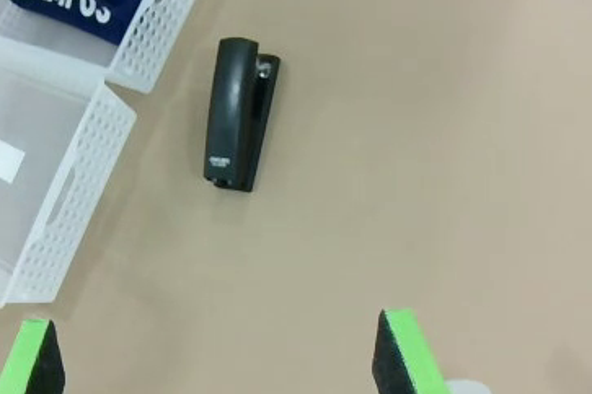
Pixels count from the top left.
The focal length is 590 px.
The black stapler length? No need to be exact.

12 cm.

